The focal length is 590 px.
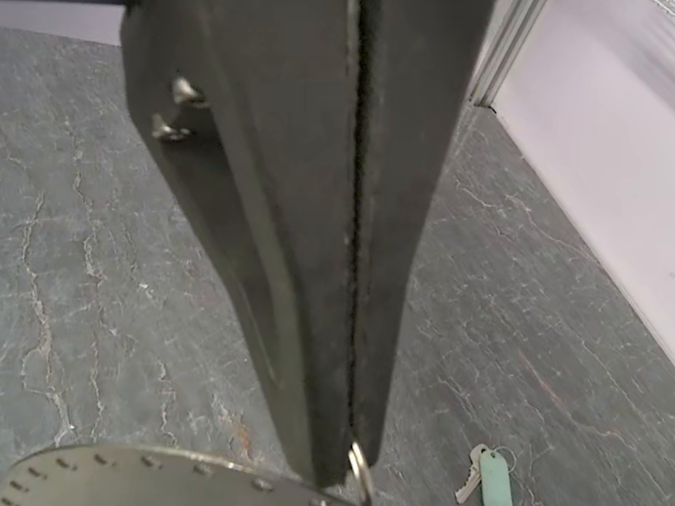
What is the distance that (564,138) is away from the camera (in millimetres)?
761

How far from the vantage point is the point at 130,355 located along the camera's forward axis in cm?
40.8

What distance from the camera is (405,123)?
3.20 inches

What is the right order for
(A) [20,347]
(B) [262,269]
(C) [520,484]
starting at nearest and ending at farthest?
(B) [262,269], (A) [20,347], (C) [520,484]

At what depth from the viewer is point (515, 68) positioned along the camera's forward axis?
0.851m

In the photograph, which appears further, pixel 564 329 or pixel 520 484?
pixel 564 329

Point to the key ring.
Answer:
(113, 489)

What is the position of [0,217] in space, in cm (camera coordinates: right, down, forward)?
(-24.8, -2.5, 45.0)

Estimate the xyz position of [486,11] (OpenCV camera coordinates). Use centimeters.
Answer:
(2.2, -3.2, 8.1)

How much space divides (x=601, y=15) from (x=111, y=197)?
0.624 m

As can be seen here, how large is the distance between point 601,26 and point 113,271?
64.3 cm

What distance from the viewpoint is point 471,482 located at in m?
0.422

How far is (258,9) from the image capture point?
0.068 metres

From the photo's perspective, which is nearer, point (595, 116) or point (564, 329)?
point (564, 329)

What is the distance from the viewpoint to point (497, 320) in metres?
0.552

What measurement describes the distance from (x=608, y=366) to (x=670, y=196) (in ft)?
0.679

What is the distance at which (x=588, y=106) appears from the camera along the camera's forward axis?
0.732 m

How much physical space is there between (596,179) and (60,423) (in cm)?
63.2
